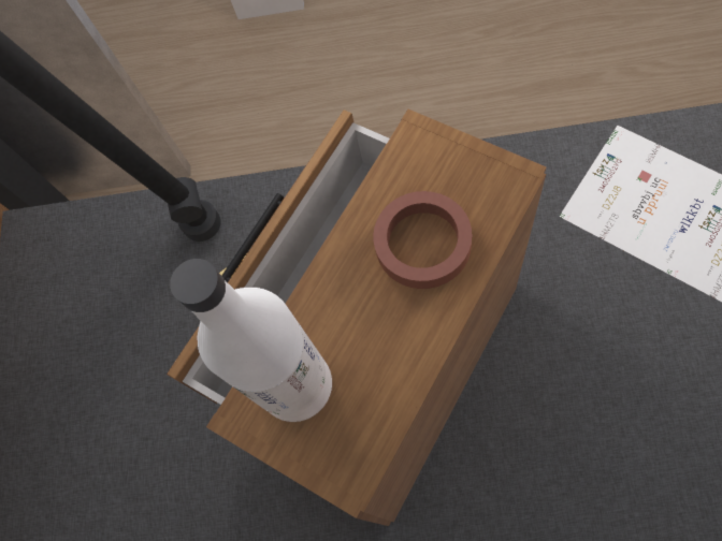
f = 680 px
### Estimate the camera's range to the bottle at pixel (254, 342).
Approximately 49.3cm.

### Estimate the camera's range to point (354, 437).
Approximately 67.5cm.

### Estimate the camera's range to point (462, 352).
Approximately 80.4cm.

